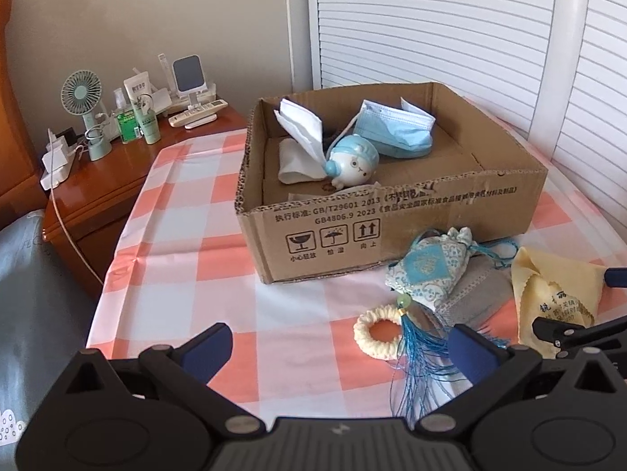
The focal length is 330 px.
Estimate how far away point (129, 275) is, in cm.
27.4
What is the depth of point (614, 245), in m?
0.281
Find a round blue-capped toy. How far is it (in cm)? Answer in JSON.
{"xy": [353, 164], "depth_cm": 30.0}
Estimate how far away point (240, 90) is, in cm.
92.7
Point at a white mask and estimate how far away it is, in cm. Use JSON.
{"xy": [300, 126], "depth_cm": 32.7}
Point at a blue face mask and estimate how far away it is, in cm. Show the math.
Position in the image: (398, 131)
Opposite edges: (357, 117), (431, 136)
Span in pixels = √((431 − 357)² + (136 − 117)²) = 76 px
Physical span ≈ 8.5 cm
Distance from the camera = focal length × physical span / span in pixels = 330 × 8.5 / 76 = 36.9 cm
